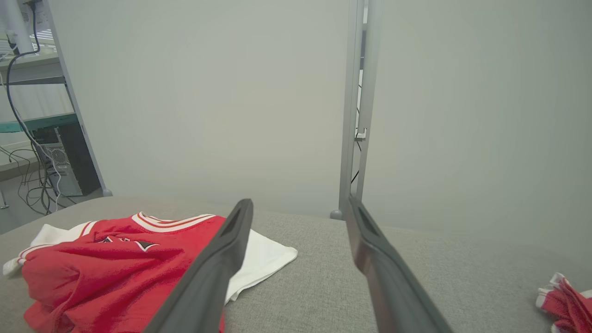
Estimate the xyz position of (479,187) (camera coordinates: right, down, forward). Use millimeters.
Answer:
(498, 57, 605)

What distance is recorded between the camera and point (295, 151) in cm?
69.6

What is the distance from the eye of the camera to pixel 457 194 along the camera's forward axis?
2.057 ft

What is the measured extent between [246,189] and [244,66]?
0.385 meters

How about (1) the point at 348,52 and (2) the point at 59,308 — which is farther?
(1) the point at 348,52

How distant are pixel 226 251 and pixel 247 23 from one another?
679mm

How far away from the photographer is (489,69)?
1.686 ft

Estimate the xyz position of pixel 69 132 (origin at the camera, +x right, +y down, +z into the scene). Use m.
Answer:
(-1.269, -0.190, 1.243)

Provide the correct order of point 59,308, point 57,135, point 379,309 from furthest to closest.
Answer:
point 57,135, point 59,308, point 379,309

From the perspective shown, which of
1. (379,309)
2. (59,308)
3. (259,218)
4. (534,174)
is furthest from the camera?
(534,174)

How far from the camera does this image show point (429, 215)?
669 millimetres

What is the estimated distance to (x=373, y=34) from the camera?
56.2cm

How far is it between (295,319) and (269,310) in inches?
1.17

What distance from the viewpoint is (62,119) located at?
43.20 inches

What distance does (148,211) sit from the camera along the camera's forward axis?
1.589 feet

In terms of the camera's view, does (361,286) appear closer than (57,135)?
Yes

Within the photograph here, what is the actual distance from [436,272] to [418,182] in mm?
390

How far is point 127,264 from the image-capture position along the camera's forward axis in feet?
0.823

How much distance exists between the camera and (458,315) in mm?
239

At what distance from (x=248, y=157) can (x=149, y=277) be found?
0.514 m

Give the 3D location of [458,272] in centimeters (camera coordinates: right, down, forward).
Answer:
(22.3, 14.5, 30.5)

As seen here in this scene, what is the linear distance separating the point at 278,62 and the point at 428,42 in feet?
1.220

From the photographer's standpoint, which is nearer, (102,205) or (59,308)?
(59,308)
